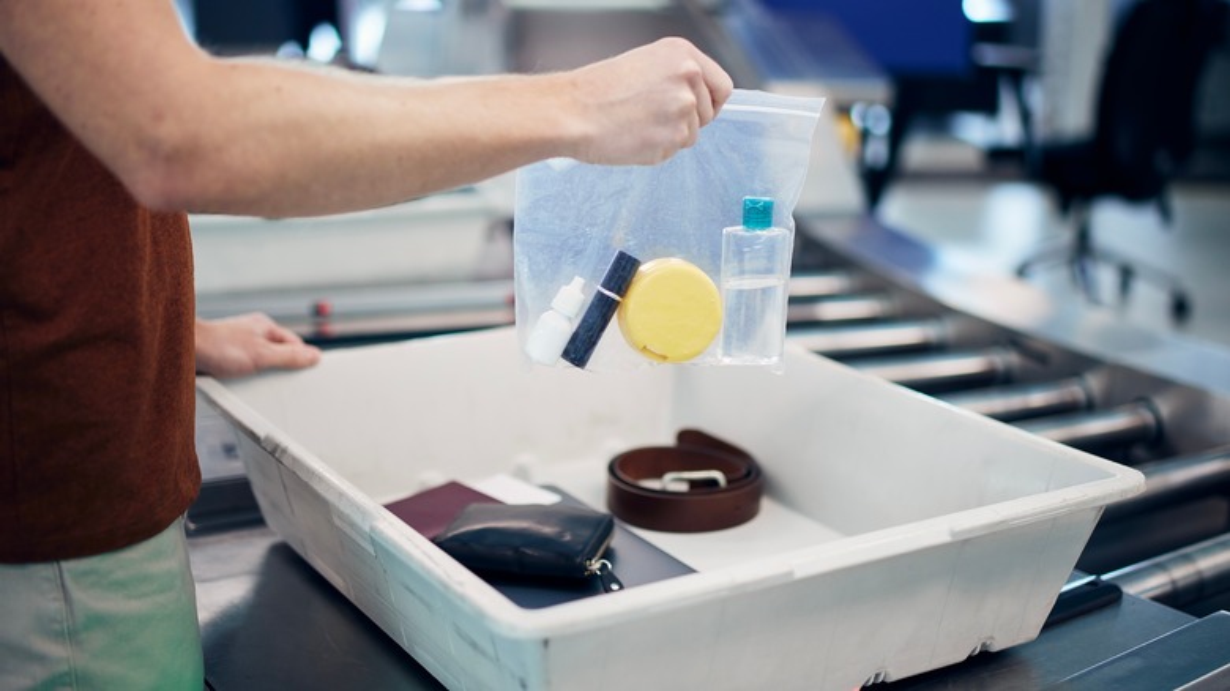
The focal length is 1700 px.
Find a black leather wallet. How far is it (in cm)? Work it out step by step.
Pixel: (532, 541)
Edges: (437, 535), (606, 549)
Size in the image = √((606 − 437)² + (549 − 535)²) = 170 px
Real size ≈ 10.9 cm
Depth = focal length × real size ÷ size in the image = 1700 × 10.9 ÷ 170 = 109.0 cm
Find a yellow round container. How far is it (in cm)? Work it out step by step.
Pixel: (670, 311)
Edges: (658, 360), (683, 261)
Size in the image = √((683 − 658)² + (360 − 261)²) = 102 px
Real size ≈ 6.4 cm
Depth = focal length × real size ÷ size in the image = 1700 × 6.4 ÷ 102 = 106.7 cm
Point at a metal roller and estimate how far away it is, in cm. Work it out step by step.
Pixel: (946, 369)
Edges: (855, 366), (1017, 365)
Size in the image = √((1017 − 855)² + (366 − 365)²) = 162 px
Real size ≈ 17.0 cm
Depth = focal length × real size ÷ size in the image = 1700 × 17.0 ÷ 162 = 178.4 cm
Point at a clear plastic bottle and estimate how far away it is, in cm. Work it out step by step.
Pixel: (754, 286)
Edges: (751, 363), (759, 197)
Size in the image = √((759 − 751)² + (363 − 197)²) = 166 px
Real size ≈ 11.0 cm
Depth = focal length × real size ÷ size in the image = 1700 × 11.0 ÷ 166 = 112.7 cm
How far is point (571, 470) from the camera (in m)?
1.42
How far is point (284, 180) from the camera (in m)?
0.87
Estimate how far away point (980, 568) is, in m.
1.02
